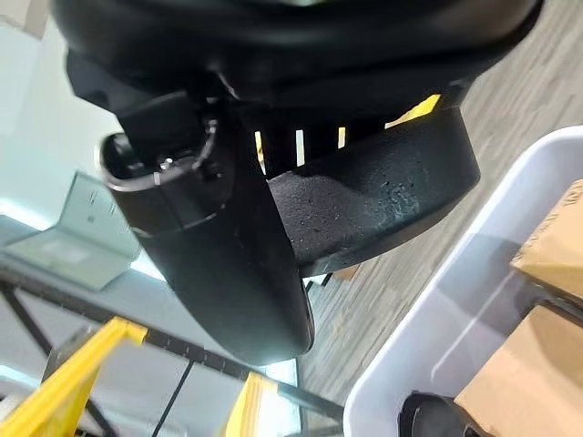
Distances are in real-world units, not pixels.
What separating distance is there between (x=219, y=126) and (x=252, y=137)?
16 mm

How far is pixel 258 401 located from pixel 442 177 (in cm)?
76.4

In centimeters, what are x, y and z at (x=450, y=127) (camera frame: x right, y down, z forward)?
(5.3, -3.3, 9.1)

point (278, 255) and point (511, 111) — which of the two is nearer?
point (278, 255)

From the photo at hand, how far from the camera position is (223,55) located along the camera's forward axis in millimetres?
49

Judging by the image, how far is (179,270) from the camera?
0.07 metres

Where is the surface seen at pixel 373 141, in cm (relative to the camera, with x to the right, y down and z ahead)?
(2.6, -2.7, 8.7)

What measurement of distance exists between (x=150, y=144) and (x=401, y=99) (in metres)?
0.06

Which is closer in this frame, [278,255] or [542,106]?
[278,255]

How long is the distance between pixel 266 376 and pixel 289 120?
0.85 meters

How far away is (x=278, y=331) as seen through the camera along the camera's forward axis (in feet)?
0.27

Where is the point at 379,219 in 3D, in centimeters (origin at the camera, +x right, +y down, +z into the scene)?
(2.8, -0.2, 8.5)

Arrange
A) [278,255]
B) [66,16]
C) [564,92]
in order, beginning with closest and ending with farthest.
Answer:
[66,16] < [278,255] < [564,92]

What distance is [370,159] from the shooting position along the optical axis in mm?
87

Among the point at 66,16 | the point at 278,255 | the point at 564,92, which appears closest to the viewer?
the point at 66,16

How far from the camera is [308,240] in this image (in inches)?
3.37

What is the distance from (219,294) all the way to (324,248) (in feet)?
0.11

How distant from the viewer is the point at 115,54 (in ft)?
0.16

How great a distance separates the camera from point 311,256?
3.36 inches

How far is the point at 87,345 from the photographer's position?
61.3 cm

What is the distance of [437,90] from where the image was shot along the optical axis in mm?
63

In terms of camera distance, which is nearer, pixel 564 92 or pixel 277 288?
pixel 277 288

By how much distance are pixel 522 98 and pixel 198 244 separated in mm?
1573
